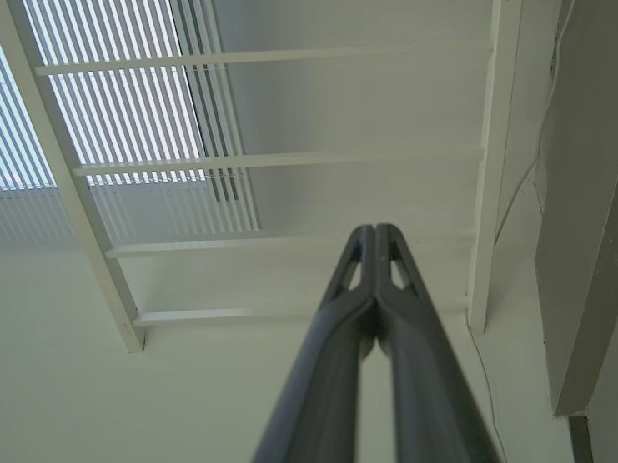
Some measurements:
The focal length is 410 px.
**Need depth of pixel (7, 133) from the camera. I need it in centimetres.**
about 113.8cm

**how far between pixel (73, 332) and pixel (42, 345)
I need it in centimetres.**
about 8.6cm

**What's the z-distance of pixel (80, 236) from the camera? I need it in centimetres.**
about 96.7cm

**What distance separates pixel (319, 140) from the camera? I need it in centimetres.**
about 103.0cm

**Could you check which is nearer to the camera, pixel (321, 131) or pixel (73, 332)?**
pixel (321, 131)

